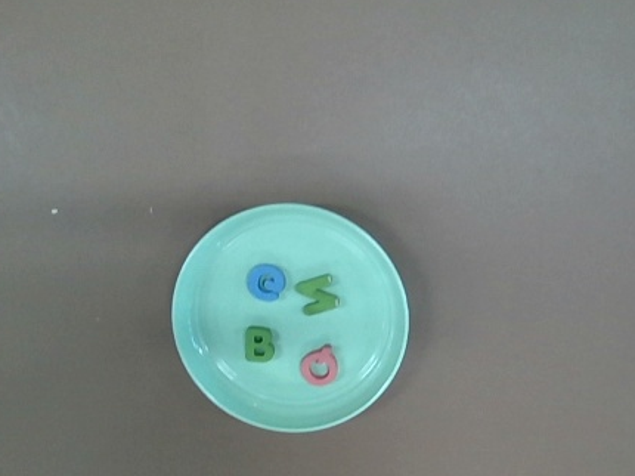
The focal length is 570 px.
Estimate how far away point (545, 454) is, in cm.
53.6
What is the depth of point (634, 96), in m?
0.458
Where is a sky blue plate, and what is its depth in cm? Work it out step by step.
Pixel: (291, 306)
Opposite edges: (173, 318), (408, 318)
Size in the image = 408 - 173 = 235 px
Actual size ≈ 19.7 cm
Distance from the camera = focal length × actual size / size in the image = 570 × 19.7 / 235 = 47.8 cm
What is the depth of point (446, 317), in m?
0.503
